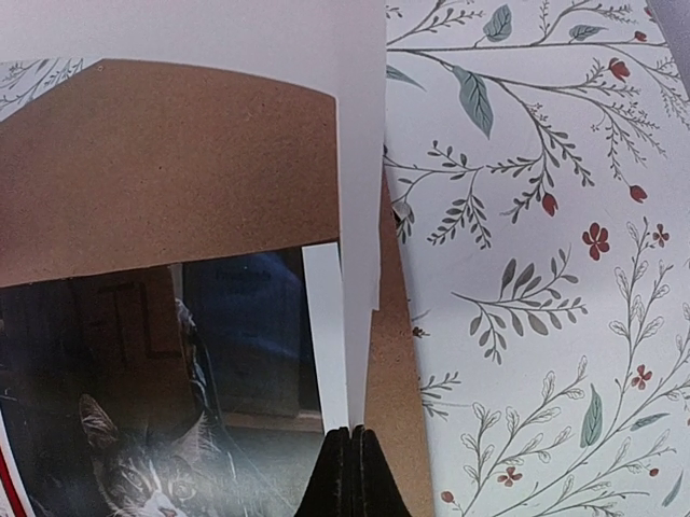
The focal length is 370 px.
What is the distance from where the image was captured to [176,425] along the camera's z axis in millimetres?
164

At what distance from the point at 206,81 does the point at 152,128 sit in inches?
1.55

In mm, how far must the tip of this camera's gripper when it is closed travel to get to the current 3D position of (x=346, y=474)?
21

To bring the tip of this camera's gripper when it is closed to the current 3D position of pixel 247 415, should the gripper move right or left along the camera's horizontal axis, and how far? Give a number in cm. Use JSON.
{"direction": "left", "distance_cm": 4.9}

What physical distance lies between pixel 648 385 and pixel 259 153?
0.772 ft

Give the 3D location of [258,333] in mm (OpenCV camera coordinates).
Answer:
(-40, 35, 161)

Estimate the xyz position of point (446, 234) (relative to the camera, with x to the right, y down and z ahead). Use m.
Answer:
(0.044, -0.010, 0.159)

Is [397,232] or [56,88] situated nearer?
[397,232]

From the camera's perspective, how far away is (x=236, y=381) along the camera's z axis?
6.35 inches

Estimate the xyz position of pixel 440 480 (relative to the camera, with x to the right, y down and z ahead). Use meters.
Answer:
(0.046, 0.110, 0.152)

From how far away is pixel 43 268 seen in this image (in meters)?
0.179

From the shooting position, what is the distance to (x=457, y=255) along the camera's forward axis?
6.21 inches

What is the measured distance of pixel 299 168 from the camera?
0.537 ft

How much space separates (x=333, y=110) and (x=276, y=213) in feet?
0.182

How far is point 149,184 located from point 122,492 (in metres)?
0.189

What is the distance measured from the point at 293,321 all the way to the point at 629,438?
7.52 inches

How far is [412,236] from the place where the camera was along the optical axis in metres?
0.160

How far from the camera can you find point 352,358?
15.6cm

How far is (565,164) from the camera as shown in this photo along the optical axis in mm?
154

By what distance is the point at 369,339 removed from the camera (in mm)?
155

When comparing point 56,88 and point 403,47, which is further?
point 56,88

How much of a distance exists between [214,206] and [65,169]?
119 mm

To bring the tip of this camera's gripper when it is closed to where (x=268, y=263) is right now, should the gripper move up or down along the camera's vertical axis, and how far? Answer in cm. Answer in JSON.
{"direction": "up", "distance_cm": 4.9}

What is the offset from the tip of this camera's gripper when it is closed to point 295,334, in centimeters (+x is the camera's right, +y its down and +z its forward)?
(-2.4, -1.8, 6.6)

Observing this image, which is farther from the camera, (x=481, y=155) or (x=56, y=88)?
(x=56, y=88)
